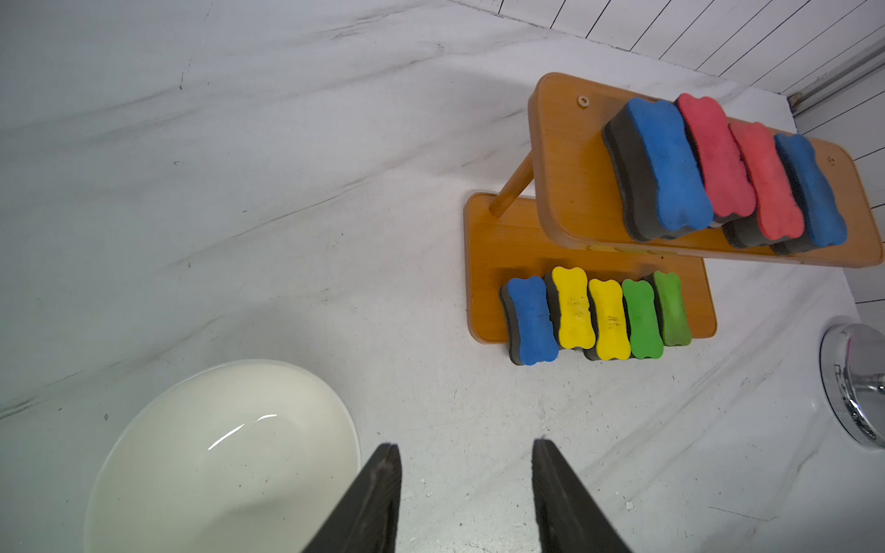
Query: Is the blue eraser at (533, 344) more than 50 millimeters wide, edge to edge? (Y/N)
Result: N
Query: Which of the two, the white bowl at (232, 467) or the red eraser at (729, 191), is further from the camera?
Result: I'd go with the white bowl.
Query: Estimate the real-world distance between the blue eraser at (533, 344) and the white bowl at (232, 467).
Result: Just about 23.0 centimeters.
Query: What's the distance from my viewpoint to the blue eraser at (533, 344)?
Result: That's 25.7 centimeters.
